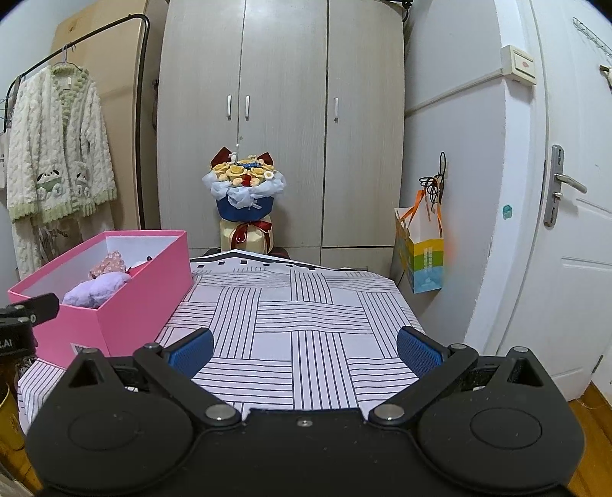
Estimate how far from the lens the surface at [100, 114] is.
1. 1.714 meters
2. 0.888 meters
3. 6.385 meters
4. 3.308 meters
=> 2
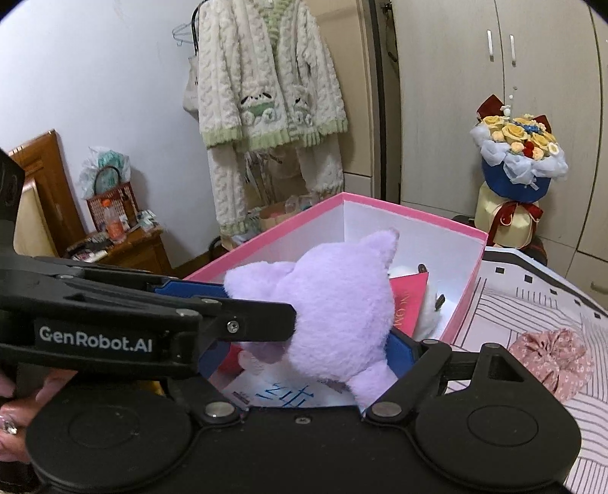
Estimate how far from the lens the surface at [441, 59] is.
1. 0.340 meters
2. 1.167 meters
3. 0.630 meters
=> 3
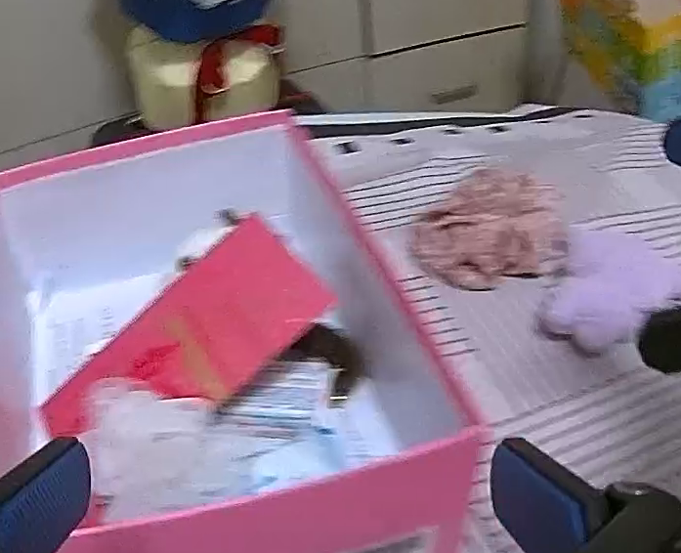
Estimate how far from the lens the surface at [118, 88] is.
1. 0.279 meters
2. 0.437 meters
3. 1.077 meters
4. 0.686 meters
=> 3
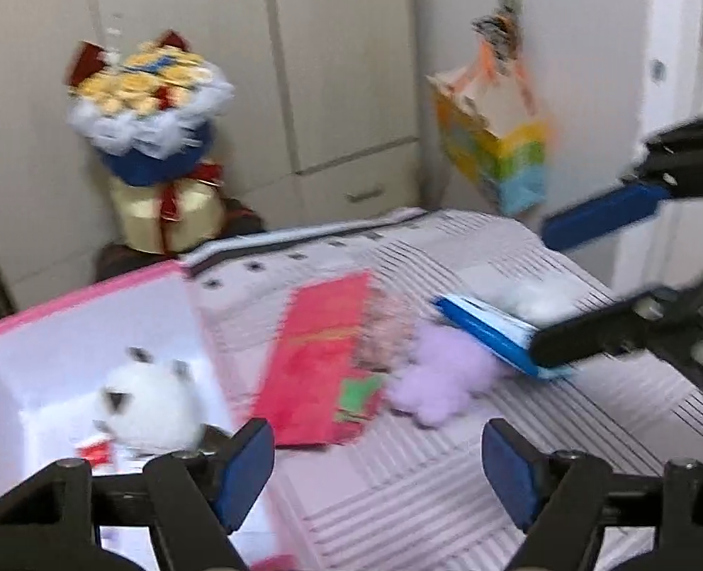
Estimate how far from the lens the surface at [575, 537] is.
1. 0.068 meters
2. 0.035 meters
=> 1
